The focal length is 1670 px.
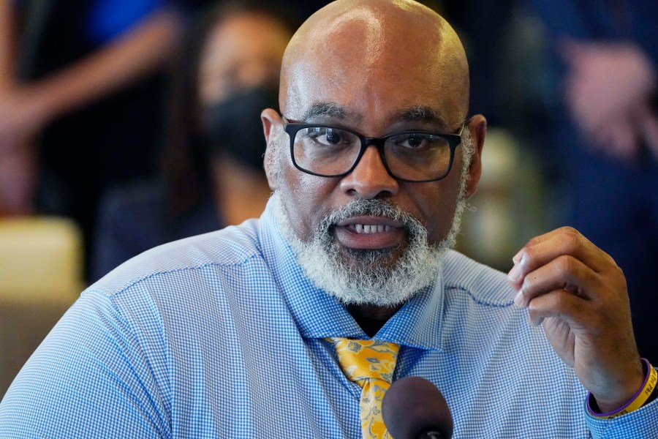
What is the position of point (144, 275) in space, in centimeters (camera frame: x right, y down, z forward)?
(-37, 11, 332)

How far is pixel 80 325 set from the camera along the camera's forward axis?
3117 millimetres

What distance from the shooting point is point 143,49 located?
6.94 metres

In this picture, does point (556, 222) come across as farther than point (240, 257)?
Yes

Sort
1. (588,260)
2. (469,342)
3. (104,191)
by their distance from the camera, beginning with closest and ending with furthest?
(588,260), (469,342), (104,191)

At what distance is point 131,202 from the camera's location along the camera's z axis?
6.93m

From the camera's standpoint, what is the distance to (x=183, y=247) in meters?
3.59

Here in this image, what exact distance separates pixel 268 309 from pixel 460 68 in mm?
685

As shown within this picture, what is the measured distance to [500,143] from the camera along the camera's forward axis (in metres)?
7.09

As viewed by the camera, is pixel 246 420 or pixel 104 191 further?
pixel 104 191

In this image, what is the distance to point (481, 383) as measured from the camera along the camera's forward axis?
3.43 metres

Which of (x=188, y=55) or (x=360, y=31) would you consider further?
(x=188, y=55)

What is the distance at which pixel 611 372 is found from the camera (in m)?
3.14

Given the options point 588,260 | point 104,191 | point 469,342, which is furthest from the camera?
point 104,191

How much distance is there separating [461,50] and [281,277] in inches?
25.5

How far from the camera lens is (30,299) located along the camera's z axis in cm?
442

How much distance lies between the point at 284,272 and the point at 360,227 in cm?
31

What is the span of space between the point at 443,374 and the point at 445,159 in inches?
17.5

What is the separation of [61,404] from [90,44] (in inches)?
160

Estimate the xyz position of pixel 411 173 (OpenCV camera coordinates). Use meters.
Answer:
(0.17, -0.09, 3.36)

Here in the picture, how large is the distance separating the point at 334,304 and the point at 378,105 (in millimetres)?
416

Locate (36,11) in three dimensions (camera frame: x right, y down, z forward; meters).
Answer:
(-1.18, -0.84, 6.73)

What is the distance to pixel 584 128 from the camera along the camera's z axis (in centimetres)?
709
